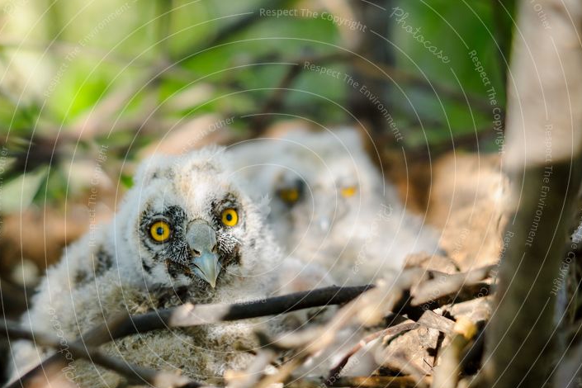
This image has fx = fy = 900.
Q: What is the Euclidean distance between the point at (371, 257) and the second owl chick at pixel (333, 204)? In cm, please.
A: Just about 4 centimetres.
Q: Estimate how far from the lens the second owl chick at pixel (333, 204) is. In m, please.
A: The depth is 0.47 metres.
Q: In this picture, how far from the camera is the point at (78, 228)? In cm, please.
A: That's 44 centimetres.
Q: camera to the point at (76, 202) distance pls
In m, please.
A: The depth is 0.43 metres.
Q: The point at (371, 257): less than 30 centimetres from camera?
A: nope
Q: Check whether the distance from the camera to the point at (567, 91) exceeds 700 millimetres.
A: nope
